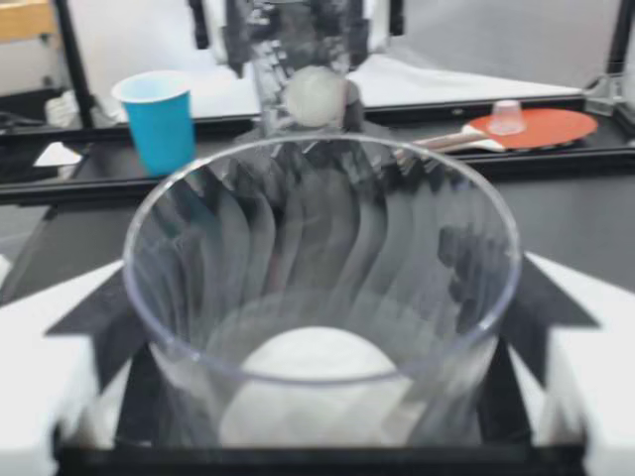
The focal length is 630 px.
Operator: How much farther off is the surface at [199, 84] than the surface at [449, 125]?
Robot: 162 millimeters
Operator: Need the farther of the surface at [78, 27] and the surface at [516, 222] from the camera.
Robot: the surface at [78, 27]
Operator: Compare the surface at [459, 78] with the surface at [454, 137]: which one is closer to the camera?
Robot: the surface at [454, 137]
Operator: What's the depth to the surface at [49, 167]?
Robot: 824 millimeters
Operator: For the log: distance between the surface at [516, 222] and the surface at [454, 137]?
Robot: 194 millimeters
